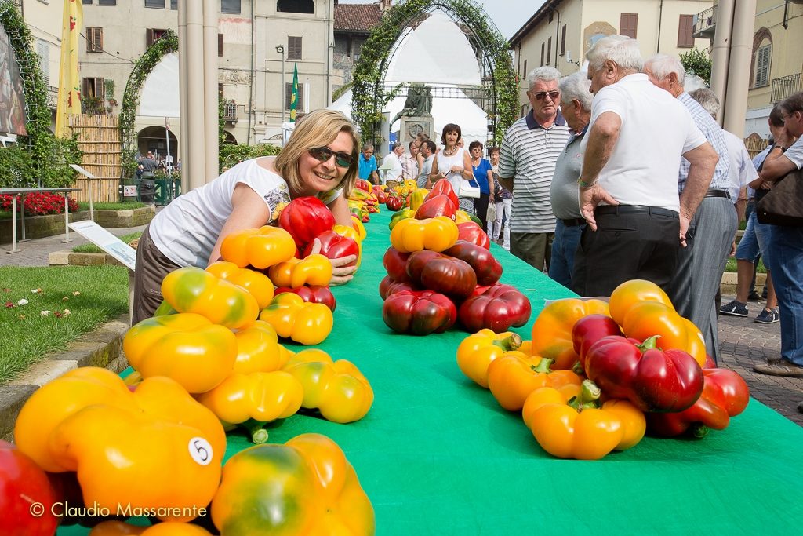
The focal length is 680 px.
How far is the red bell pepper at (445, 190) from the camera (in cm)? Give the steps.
Edges: (425, 198), (459, 206)
Physical size ≈ 19.0 cm
Size in pixels = √((459 - 425)² + (206 - 198)²) = 35 px
Depth = focal length · physical size / size in pixels = 680 · 19.0 / 35 = 369.1 cm
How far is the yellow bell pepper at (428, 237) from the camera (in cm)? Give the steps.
Edges: (390, 235), (458, 233)
Physical size ≈ 25.6 cm
Size in pixels = √((458 - 390)² + (235 - 233)²) = 68 px
Depth = focal length · physical size / size in pixels = 680 · 25.6 / 68 = 256.0 cm
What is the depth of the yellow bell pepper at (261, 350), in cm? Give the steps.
Edges: (237, 352), (288, 352)
Physical size ≈ 10.6 cm
Size in pixels = 288 - 237 = 51 px
Depth = focal length · physical size / size in pixels = 680 · 10.6 / 51 = 141.3 cm
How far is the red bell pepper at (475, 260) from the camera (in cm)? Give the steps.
Edges: (456, 242), (498, 280)
Physical size ≈ 21.2 cm
Size in pixels = √((498 - 456)² + (280 - 242)²) = 57 px
Depth = focal length · physical size / size in pixels = 680 · 21.2 / 57 = 252.9 cm
